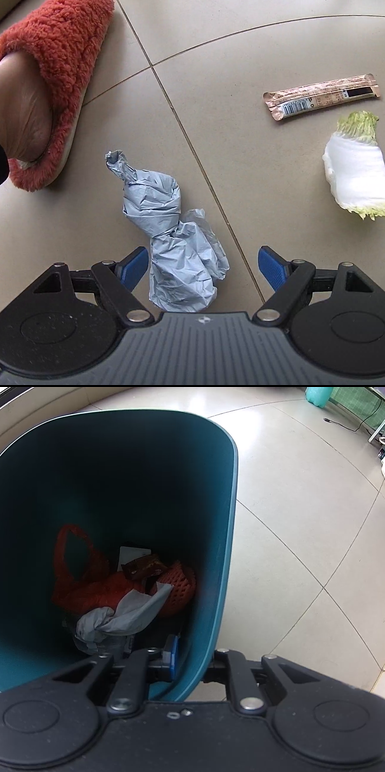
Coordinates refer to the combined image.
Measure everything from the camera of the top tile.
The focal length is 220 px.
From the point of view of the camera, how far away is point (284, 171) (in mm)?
200

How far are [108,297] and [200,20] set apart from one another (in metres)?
0.281

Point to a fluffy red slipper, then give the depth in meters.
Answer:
(57, 64), 0.160 meters

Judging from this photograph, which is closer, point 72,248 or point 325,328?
point 325,328

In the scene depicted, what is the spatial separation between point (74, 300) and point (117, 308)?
1.6cm

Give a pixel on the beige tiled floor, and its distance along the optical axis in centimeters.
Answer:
(264, 45), 19.8 centimeters

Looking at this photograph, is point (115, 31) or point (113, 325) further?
point (115, 31)

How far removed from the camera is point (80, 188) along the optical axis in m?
0.232

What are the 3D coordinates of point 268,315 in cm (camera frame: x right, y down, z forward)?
(2.3, 3.8, 5.8)

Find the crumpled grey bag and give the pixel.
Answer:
[176, 237]

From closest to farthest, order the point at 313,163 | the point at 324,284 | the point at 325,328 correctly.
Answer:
the point at 325,328
the point at 324,284
the point at 313,163

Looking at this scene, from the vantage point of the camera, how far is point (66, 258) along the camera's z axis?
0.775 ft

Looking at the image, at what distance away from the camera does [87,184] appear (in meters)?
0.231

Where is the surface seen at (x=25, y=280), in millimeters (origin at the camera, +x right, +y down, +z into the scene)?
(-256, 127, 246)

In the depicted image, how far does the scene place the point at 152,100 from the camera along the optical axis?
217 millimetres

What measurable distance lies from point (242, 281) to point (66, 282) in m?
0.180

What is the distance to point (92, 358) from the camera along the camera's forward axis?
0.133ft

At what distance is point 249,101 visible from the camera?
20.3cm

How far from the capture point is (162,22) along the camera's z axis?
0.212 m

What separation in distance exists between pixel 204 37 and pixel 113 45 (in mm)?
113
